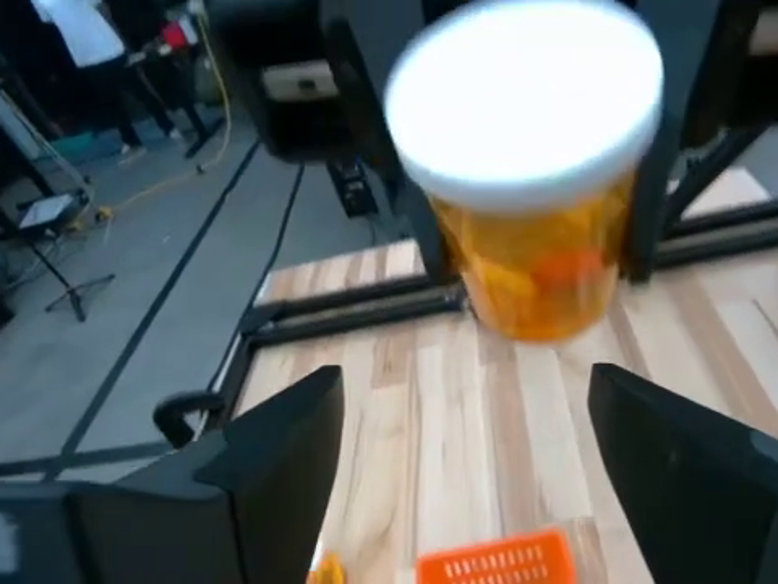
**For the fingertips, which is closer: the orange basket at 525,558 or the white cap at 522,99?**
white cap

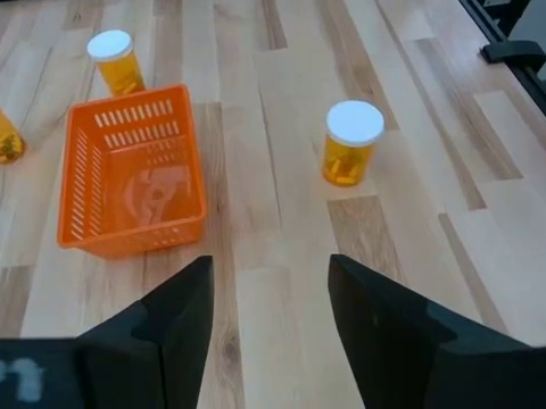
**For the fingertips, which is closer: the cap at 110,44 or the pill bottle at 356,124?**
pill bottle

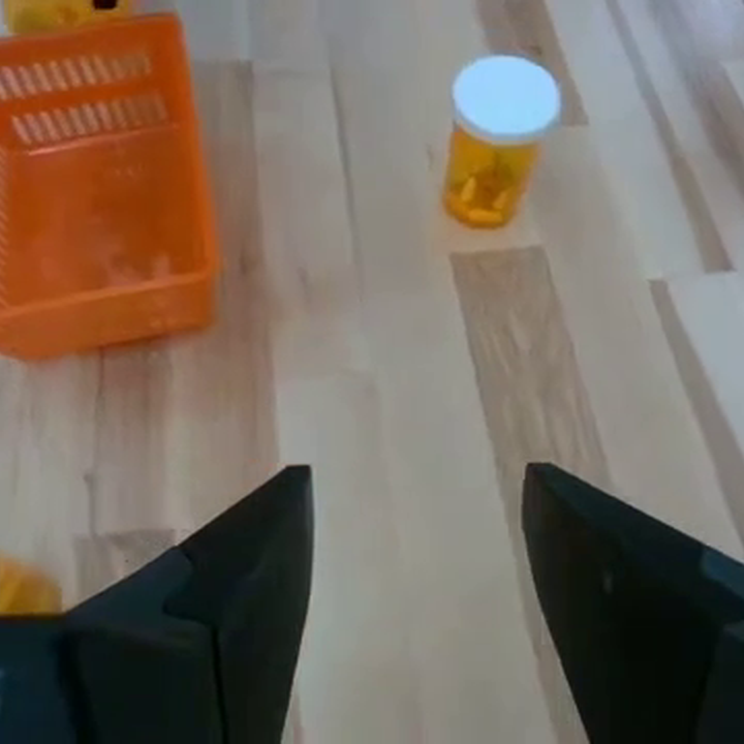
**For the fingertips, which is closer: the white cap at 505,91 or the orange basket at 67,251?**
white cap

